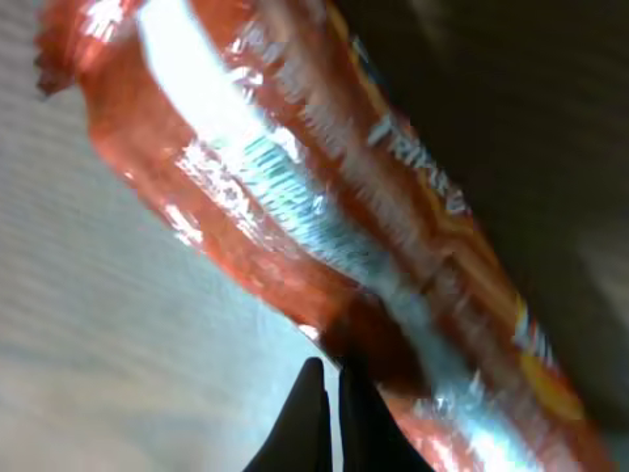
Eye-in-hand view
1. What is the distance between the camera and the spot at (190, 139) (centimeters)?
7.0 cm.
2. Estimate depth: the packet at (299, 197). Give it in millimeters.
71 mm.
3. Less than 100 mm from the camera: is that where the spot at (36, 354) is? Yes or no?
No.
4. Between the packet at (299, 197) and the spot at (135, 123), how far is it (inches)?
1.2 in.
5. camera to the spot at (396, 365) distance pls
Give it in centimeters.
8.7 cm.
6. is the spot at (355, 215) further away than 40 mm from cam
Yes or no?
Yes.
